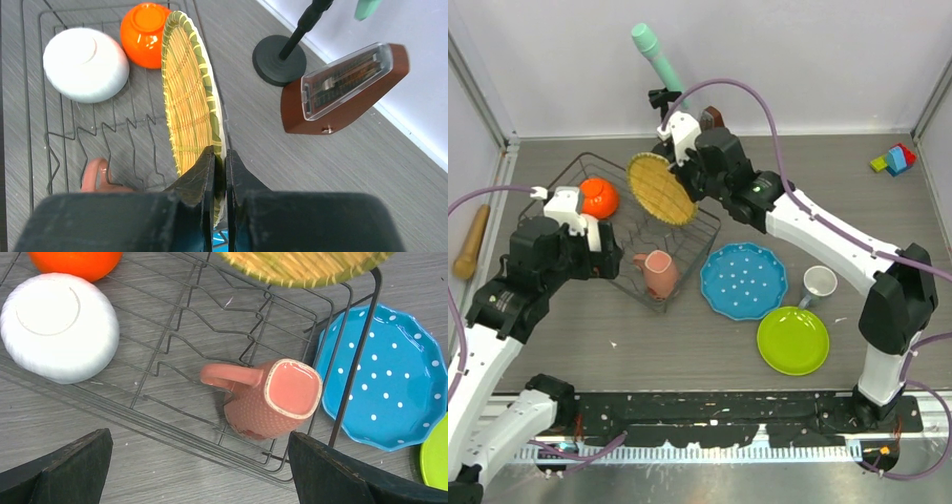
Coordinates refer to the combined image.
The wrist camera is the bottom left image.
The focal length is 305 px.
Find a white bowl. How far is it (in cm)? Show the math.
Pixel: (58, 327)
Endpoints: (38, 374), (82, 279)
Span in pixels = √((82 − 38)² + (374 − 279)²) = 105 px
Physical span ≈ 10.5 cm
Depth = focal length × physical span / span in pixels = 305 × 10.5 / 105 = 30.5 cm
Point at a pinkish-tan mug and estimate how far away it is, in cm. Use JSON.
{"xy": [268, 398], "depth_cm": 25.6}
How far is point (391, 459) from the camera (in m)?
0.406
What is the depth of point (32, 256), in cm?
32.7
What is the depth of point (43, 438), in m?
0.342
